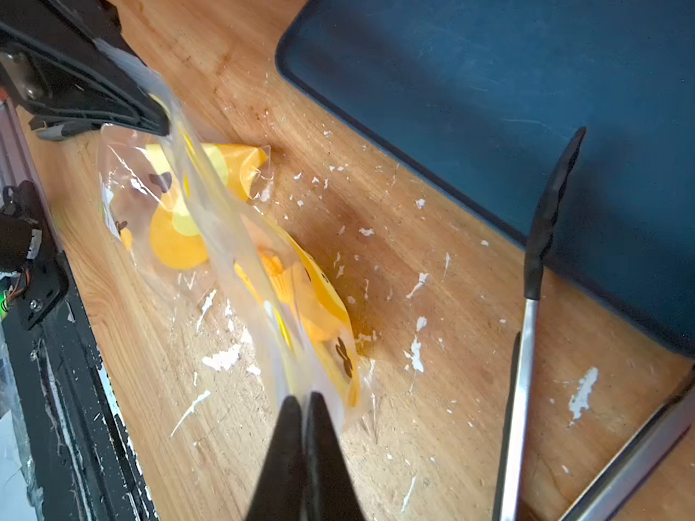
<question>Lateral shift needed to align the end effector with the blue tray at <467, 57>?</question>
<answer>right 0.125 m</answer>
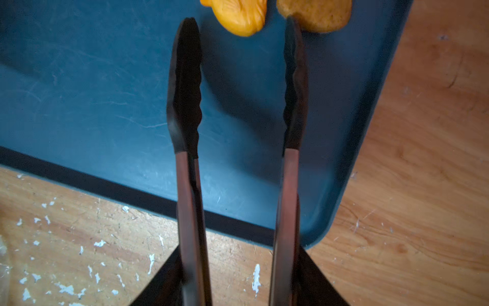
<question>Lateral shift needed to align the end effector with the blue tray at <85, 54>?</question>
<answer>left 0.127 m</answer>
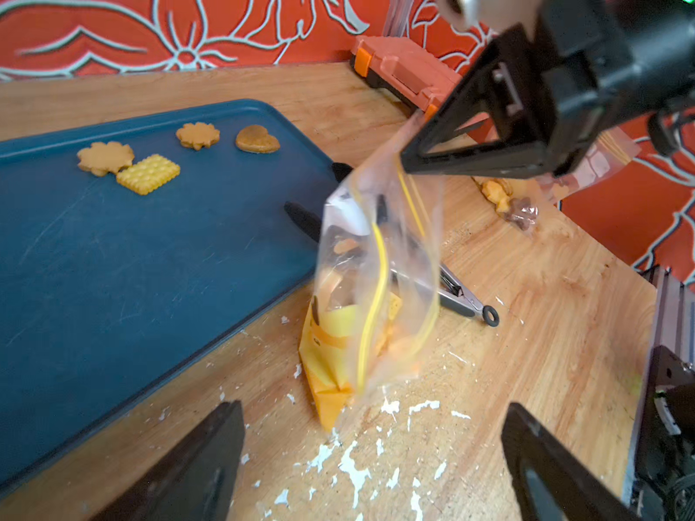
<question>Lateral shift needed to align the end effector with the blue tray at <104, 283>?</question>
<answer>left 0.215 m</answer>
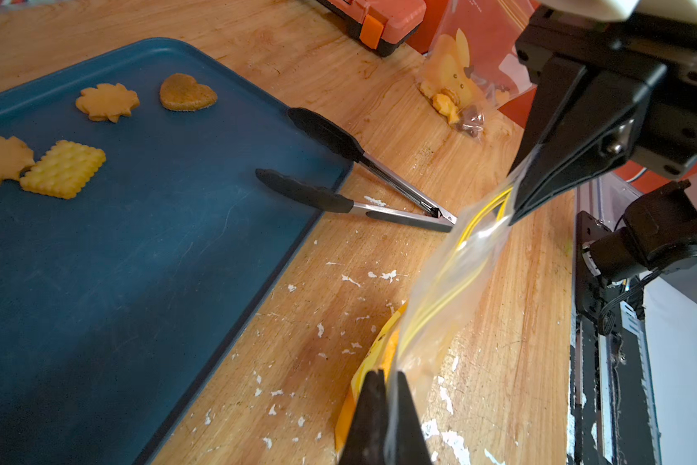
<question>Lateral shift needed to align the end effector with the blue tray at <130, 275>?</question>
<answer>left 0.198 m</answer>
